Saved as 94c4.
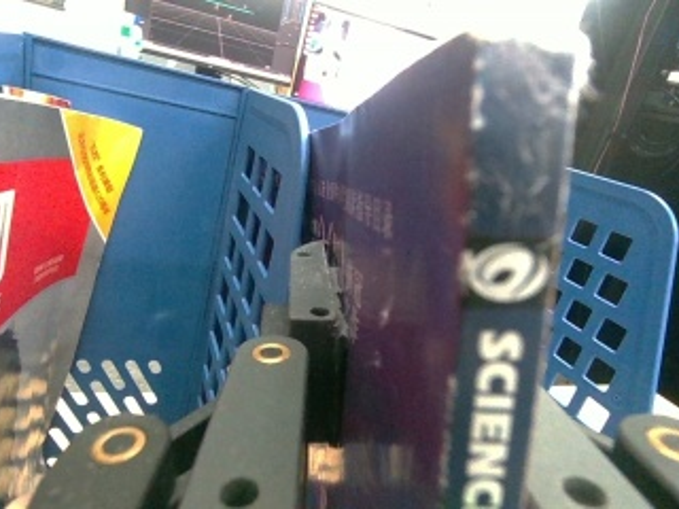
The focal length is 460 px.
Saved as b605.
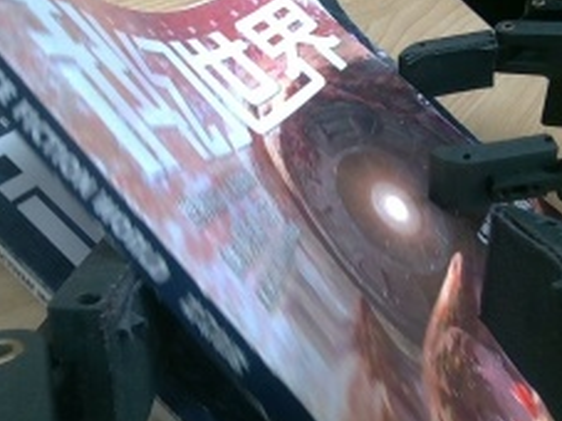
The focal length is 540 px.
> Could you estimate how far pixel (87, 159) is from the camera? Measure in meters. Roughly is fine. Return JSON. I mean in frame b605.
{"answer_m": 0.10}
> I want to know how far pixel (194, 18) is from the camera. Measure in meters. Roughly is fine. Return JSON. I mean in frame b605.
{"answer_m": 0.19}
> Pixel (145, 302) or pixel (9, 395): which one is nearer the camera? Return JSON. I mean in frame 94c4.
{"answer": "pixel (9, 395)"}
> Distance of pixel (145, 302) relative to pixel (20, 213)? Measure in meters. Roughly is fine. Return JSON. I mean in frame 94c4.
{"answer_m": 0.09}
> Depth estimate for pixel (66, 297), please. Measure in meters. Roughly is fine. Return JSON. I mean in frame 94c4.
{"answer_m": 0.18}
